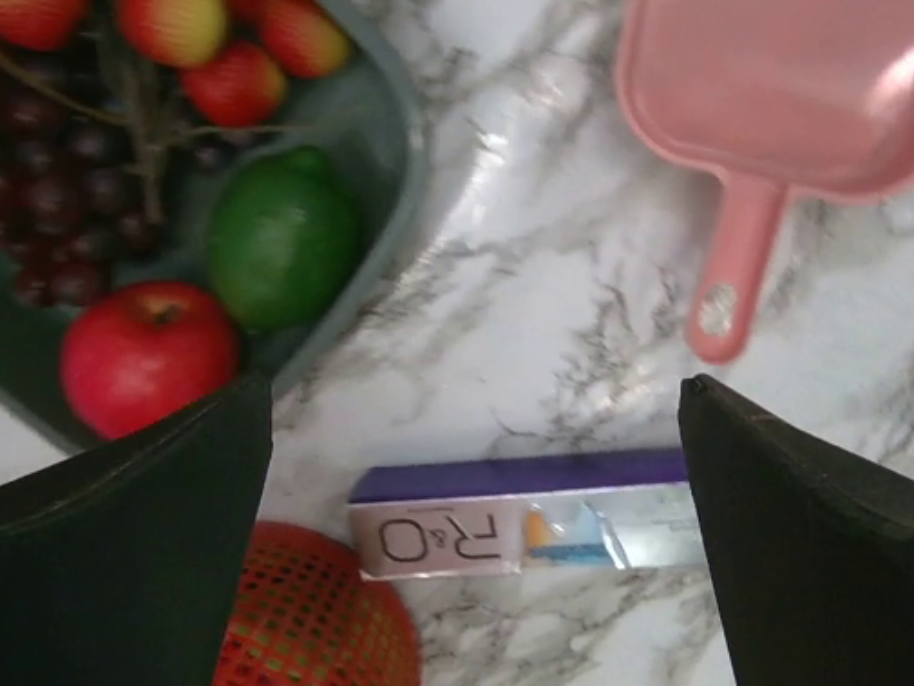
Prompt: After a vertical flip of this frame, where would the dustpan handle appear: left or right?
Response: Right

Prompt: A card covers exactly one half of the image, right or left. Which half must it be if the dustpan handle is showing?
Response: Left

